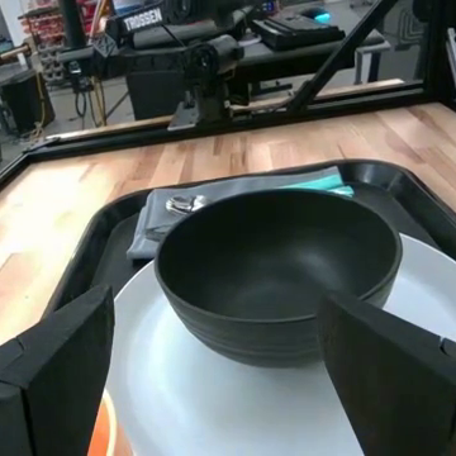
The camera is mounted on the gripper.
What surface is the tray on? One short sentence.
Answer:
The tray is on a light wooden tabletop.
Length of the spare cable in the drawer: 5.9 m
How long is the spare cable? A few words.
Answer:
5.9 m long
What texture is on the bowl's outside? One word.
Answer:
Ridged
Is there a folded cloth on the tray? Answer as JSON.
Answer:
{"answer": "yes"}
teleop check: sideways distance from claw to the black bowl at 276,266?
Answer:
right: 6.9 cm
